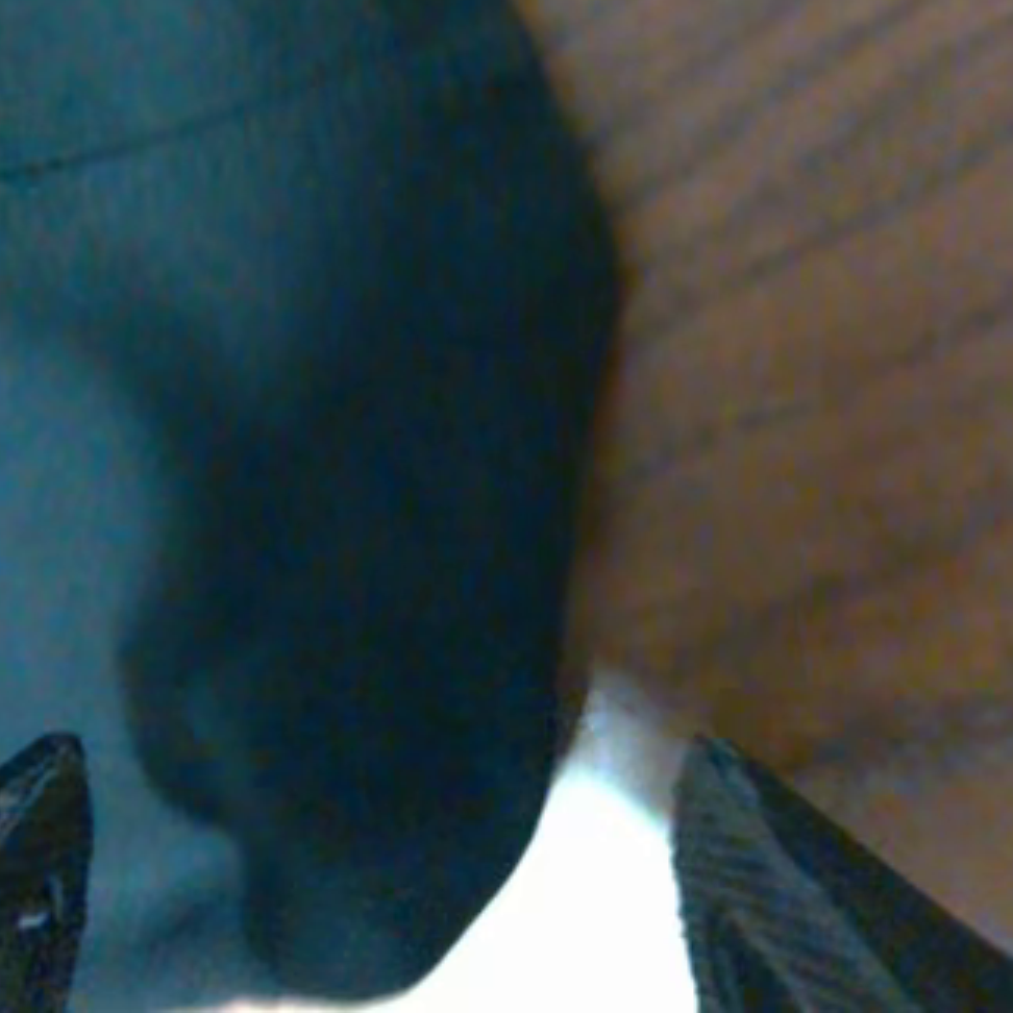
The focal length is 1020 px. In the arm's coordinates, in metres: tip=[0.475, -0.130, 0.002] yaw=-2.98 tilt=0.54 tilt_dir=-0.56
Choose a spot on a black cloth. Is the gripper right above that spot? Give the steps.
Black cloth: at (7, 414)
Spot straight below the gripper: (431, 771)
Error right in the image ≈ -0.056 m
Error up in the image ≈ 0.035 m
Image right, in the arm's axes = (cos(yaw), sin(yaw)) = (cos(-2.98), sin(-2.98)) = (-0.987, -0.161)
Image up, in the arm's axes = (-sin(yaw), cos(yaw)) = (0.161, -0.987)
Move = error right * image right + error up * image up = -0.056 * (-0.987, -0.161) + 0.035 * (0.161, -0.987) = (0.061, -0.026) m
Goal = tip + move = (0.475, -0.130) + (0.061, -0.026) = (0.536, -0.156) m
Distance to move = sqrt(0.061^2 + (-0.026)^2) = 0.066 m
Lined up (within 0.02 m)? 0.066 >= 0.02, so no
